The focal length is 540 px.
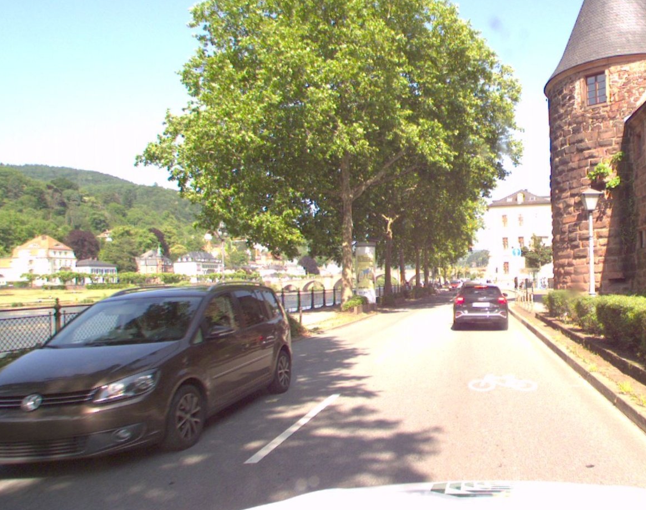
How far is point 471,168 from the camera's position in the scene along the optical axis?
31490 millimetres

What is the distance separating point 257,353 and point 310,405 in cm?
96

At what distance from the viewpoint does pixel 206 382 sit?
6094 millimetres

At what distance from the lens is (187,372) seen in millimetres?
5802

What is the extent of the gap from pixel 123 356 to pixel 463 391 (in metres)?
4.17

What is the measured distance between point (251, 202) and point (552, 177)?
610 inches

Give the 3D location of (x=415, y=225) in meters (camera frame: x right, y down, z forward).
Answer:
(9.23, -2.90, 52.78)

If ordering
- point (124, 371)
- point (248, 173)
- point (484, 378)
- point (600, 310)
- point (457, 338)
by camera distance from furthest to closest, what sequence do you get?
1. point (248, 173)
2. point (457, 338)
3. point (600, 310)
4. point (484, 378)
5. point (124, 371)

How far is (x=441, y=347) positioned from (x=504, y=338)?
2.47 meters

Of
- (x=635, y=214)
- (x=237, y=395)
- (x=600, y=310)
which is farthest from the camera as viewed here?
(x=635, y=214)

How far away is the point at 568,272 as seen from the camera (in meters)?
25.0

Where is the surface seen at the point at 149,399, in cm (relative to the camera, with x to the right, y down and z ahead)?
(-152, 134, 557)

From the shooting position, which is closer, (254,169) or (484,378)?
(484,378)

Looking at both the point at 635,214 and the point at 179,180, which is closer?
the point at 635,214

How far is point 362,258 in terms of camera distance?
33172 millimetres

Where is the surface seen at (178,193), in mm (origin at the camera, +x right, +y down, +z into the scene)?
(-7621, -3373, 33659)

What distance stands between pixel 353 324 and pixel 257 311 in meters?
15.2

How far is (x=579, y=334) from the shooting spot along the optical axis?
35.4ft

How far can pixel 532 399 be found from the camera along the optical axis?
21.1ft

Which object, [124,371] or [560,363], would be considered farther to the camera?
[560,363]

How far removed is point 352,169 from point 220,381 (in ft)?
88.6

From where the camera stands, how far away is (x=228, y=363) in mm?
6506

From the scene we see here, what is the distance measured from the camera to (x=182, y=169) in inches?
1113
